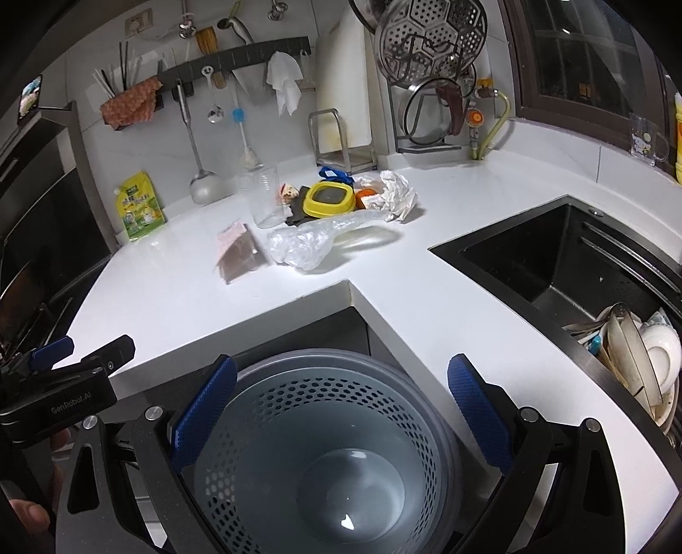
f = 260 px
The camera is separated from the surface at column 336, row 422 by 34.0 cm.
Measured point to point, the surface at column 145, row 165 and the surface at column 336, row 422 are 78.1 cm apart.
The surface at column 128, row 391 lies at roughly 20.6 cm from the camera.
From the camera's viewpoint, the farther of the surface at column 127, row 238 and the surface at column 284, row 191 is the surface at column 127, row 238.
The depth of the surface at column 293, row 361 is 27.2 cm.
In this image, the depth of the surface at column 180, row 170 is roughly 57.5 cm.
